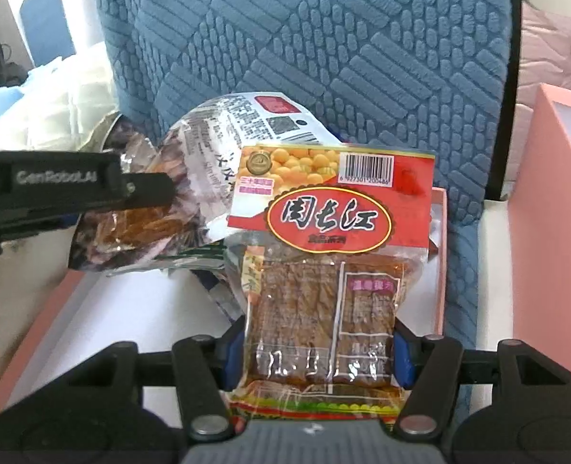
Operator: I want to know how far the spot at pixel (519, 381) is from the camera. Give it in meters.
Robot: around 0.06 meters
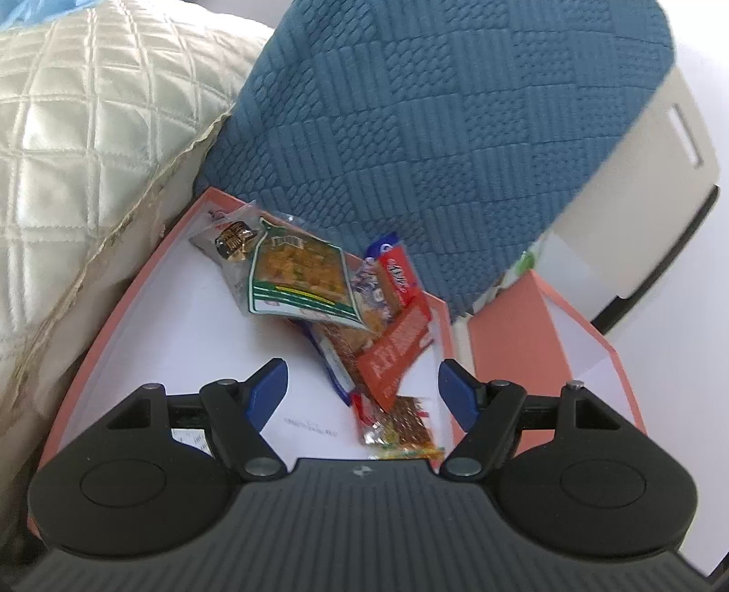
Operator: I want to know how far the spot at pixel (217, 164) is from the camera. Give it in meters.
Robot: around 0.30 meters
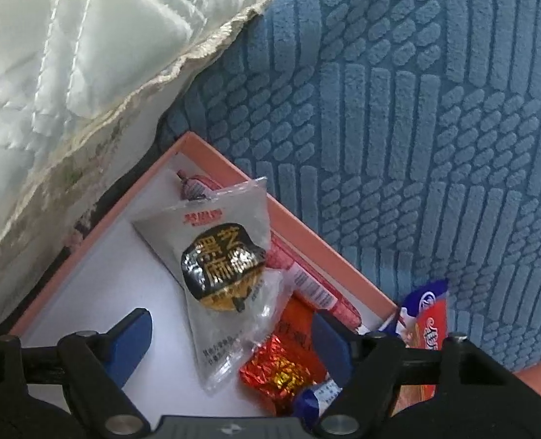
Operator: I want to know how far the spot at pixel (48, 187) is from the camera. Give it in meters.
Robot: around 0.07 meters
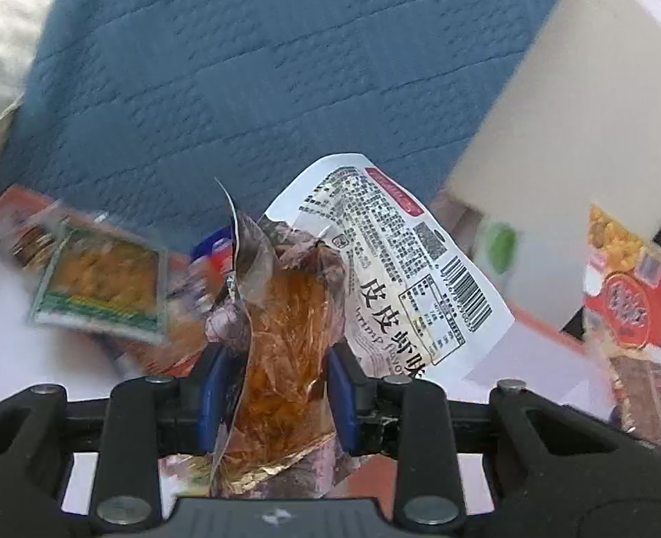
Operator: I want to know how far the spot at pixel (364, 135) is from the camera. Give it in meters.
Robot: around 0.42 meters
